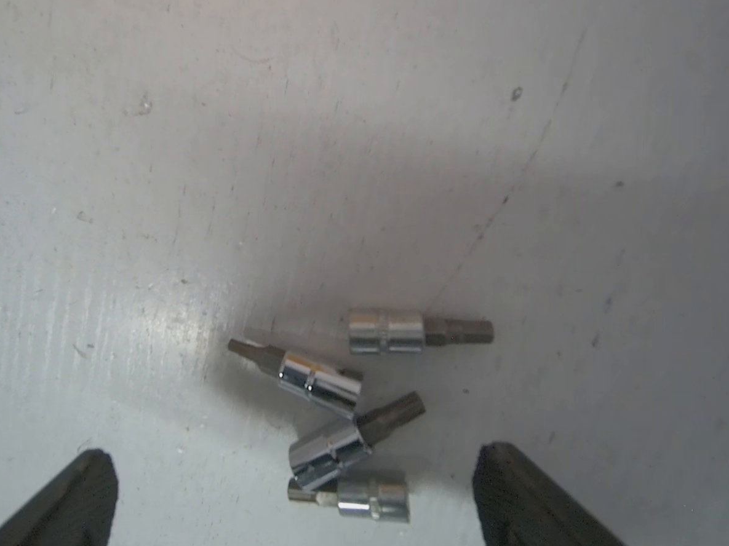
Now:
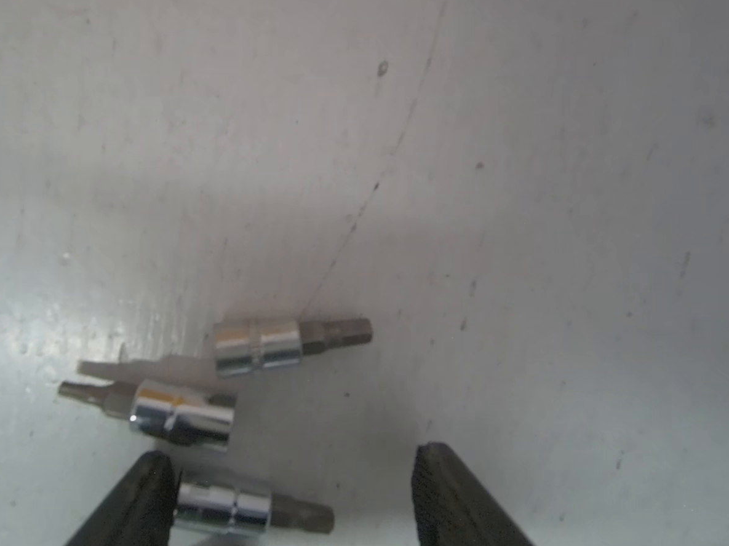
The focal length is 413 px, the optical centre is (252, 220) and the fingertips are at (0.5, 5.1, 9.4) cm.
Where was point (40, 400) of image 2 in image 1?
[213, 352]
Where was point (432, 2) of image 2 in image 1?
[569, 33]
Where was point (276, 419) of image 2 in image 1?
[397, 399]
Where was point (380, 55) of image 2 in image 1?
[514, 82]
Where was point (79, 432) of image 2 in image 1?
[238, 380]
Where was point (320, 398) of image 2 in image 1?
[440, 389]
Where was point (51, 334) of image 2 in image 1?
[224, 302]
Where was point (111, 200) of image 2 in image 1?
[276, 202]
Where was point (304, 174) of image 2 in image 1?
[436, 186]
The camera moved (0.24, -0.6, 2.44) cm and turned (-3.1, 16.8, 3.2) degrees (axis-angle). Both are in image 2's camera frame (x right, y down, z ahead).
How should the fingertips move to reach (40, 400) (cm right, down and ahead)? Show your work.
Match in image 1: (213, 352)
Lens distortion: small
With the camera's turn undone = (213, 352) rotated by (3.1, -16.8, -3.2) degrees = (93, 342)
Disparity in y = 342 - 400 = -58 px
Pixels from centre = 342 - 220 = 122 px
Depth = (focal length * move down - pixels from centre * move ahead) / disparity = (413 * (-0.6) - 122 * 2.44) / (-58) = (-247.8 - 297.68) / (-58) = -545.48 / (-58) = 9.4 cm
Right of the camera ~ -4.9 cm
Down from the camera ~ 3.8 cm
Offset = (right, down, depth) - fingertips = (-4.9, 3.8, 9.4) - (0.5, 5.1, 9.4) = (-5.4, -1.3, 0.0) cm
Between the fingers? no
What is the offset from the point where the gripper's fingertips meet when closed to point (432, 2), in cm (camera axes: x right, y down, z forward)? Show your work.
Match in image 1: (569, 33)
Lens distortion: small
With the camera's turn undone = (569, 33) rotated by (3.1, -16.8, -3.2) degrees = (404, 24)
Disparity in x = 404 - 432 = -28 px
Pixels from centre = 404 - 252 = 152 px
Depth = (focal length * move right - pixels from centre * move ahead) / disparity = (413 * 0.24 - 152 * 2.44) / (-28) = (99.12 - 370.88) / (-28) = -271.76 / (-28) = 9.7 cm
Right of the camera ~ 4.2 cm
Down from the camera ~ -4.8 cm
Offset = (right, down, depth) - fingertips = (4.2, -4.8, 9.7) - (0.5, 5.1, 9.4) = (3.7, -9.9, 0.3) cm
Between the fingers? no
